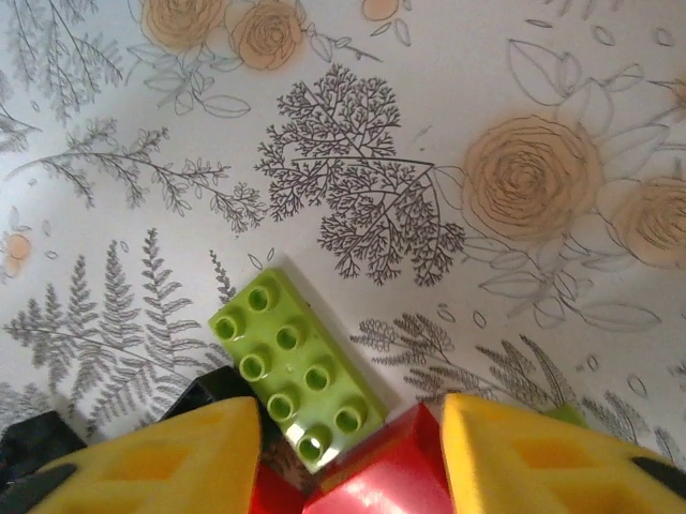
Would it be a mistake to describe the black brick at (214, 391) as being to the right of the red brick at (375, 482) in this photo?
Yes
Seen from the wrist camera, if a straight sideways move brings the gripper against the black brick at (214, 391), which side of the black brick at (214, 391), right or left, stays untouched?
Left
